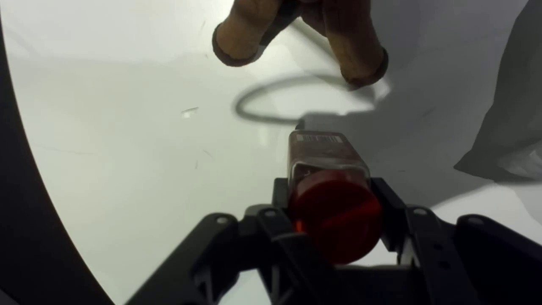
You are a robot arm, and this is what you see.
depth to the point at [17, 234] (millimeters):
349
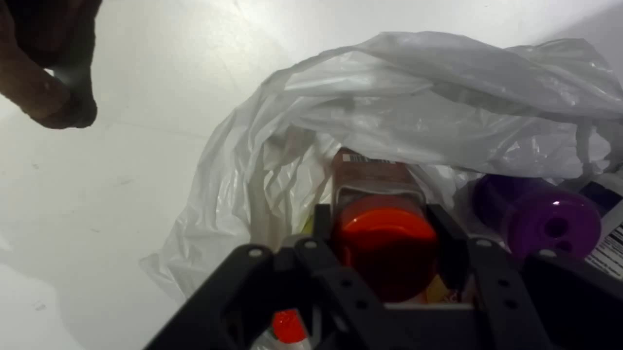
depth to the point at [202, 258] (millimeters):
212
